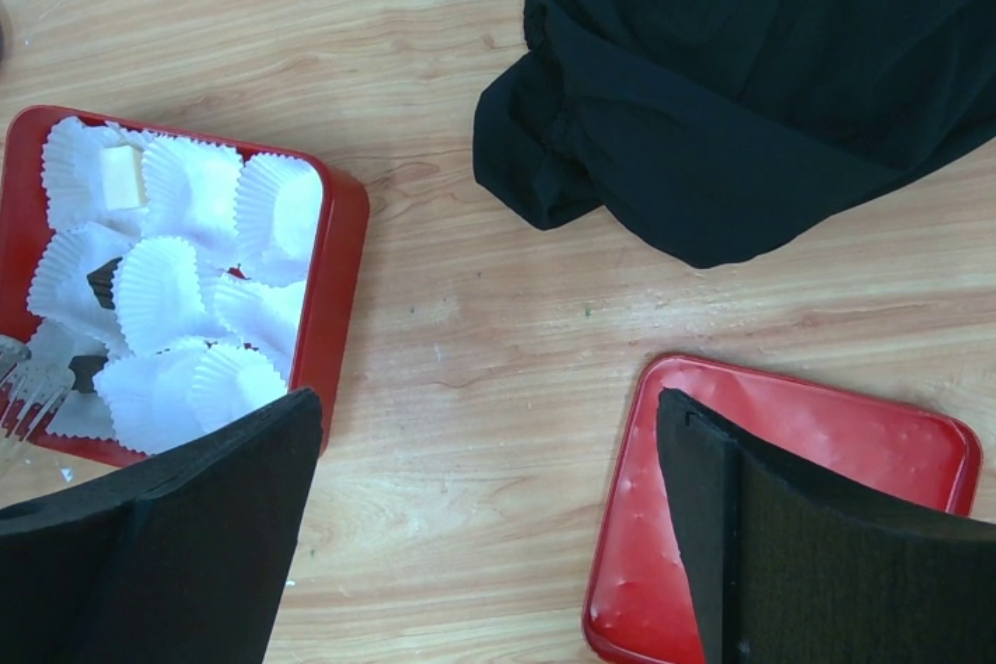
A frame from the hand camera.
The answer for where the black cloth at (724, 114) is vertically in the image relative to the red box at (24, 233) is up.
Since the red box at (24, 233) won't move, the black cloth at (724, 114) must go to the left in the image to meet it.
